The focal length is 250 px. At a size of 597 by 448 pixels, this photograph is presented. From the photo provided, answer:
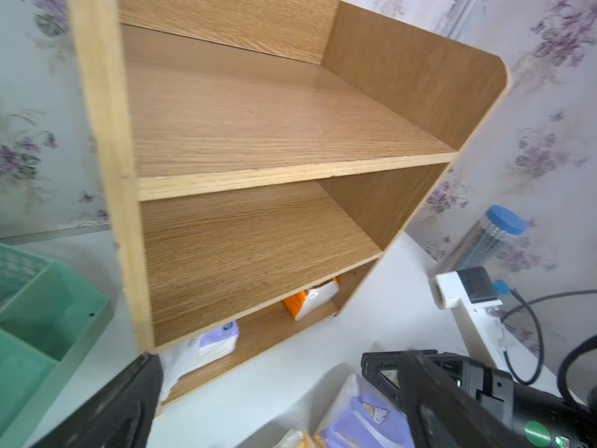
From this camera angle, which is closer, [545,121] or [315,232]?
[315,232]

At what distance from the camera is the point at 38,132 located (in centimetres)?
34.2

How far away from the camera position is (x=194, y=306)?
0.747 ft

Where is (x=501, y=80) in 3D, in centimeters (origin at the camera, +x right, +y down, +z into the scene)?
(18.8, -12.6, 24.6)

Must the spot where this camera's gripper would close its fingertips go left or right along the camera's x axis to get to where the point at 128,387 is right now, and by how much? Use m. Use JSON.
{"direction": "left", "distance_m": 0.045}

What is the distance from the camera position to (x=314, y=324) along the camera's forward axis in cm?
43.6

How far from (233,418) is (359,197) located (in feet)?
1.10

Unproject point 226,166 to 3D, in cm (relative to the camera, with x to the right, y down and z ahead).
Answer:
(-3.8, -2.8, 12.9)

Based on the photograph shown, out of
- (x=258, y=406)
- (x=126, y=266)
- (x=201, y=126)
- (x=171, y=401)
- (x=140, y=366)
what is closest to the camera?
(x=140, y=366)

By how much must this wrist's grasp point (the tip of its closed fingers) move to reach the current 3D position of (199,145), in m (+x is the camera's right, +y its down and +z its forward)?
(-0.048, -0.090, 0.038)

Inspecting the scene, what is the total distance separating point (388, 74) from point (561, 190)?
1.713 feet

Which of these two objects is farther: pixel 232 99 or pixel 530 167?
pixel 530 167

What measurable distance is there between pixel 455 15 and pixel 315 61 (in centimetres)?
48.0

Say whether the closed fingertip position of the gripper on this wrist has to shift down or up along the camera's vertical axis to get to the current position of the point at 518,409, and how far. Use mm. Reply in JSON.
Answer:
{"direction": "down", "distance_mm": 83}

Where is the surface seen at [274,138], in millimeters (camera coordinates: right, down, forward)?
(-17, -55, 169)

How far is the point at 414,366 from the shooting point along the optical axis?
90 mm

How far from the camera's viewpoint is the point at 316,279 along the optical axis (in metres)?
0.30

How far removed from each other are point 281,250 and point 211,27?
27.0 cm

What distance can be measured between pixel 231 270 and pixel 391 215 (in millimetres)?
227

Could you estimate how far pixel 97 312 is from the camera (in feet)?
1.13

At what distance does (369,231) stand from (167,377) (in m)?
0.31

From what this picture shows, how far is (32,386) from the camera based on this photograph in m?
0.26

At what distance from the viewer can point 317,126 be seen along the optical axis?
0.21 m

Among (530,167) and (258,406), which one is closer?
(258,406)

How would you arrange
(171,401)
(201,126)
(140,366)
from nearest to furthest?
(140,366) < (201,126) < (171,401)

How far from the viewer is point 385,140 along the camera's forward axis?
0.23m

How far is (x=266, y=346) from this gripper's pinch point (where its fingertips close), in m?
0.32
